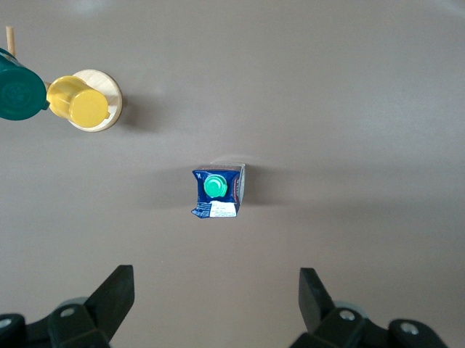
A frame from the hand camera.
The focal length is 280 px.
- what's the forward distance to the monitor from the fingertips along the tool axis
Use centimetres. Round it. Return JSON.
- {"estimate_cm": null}
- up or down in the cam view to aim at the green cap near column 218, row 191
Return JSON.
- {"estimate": "up"}
